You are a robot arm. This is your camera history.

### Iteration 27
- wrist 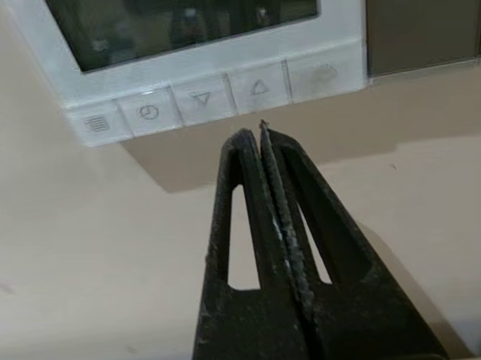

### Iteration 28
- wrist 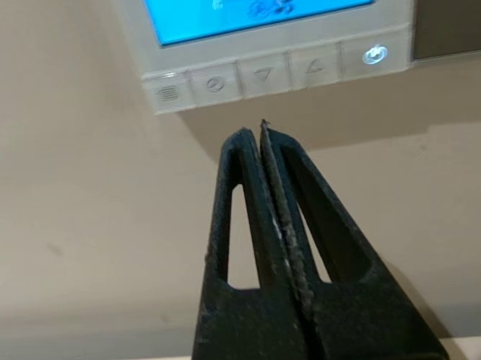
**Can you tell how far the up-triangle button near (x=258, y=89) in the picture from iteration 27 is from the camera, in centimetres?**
Approx. 13 cm

